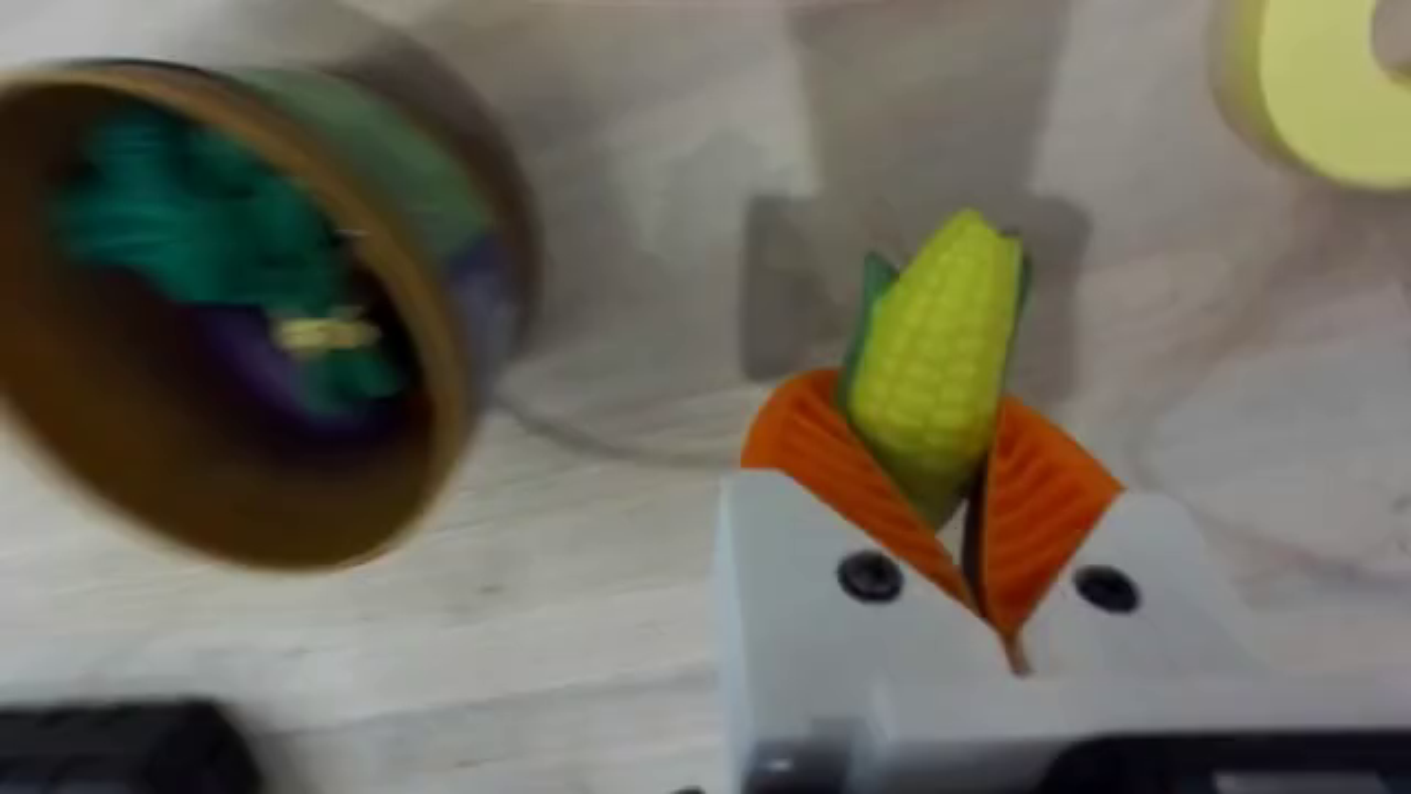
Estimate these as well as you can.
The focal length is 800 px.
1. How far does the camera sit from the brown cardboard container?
Roughly 0.250 meters.
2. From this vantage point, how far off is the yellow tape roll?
Looks like 0.221 meters.
